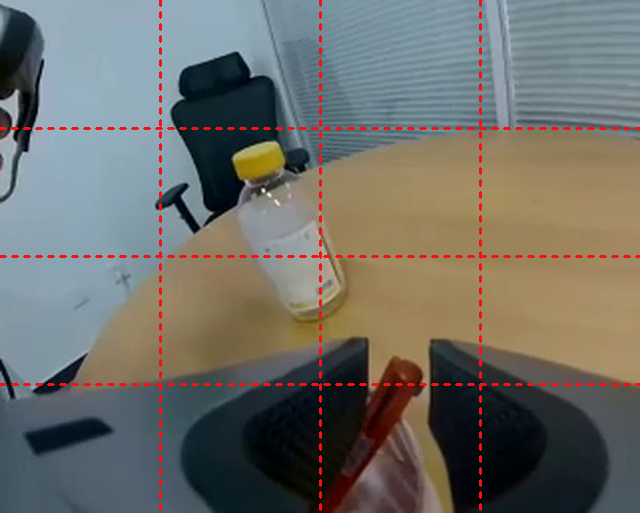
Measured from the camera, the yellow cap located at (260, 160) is 0.232 m away.
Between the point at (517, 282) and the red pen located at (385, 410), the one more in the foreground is the red pen located at (385, 410).
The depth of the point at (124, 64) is 1.181 m.
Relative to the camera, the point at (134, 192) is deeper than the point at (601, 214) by 1.165 m.
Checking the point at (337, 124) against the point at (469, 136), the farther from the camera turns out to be the point at (337, 124).
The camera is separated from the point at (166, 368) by 0.349 m.
